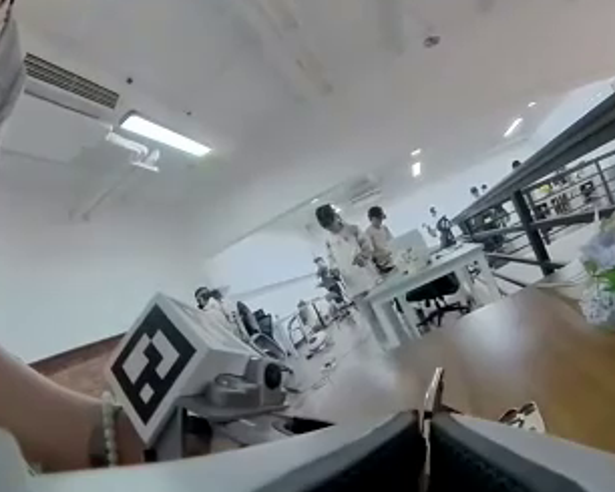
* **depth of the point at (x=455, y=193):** 4.1 m
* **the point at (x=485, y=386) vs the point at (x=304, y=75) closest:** The point at (x=485, y=386)
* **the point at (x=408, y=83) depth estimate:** 3.6 m
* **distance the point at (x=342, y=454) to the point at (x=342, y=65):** 4.3 m
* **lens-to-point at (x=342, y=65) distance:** 3.7 m
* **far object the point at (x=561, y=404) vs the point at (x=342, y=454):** The point at (x=561, y=404)
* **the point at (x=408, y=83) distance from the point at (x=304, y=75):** 1.3 m
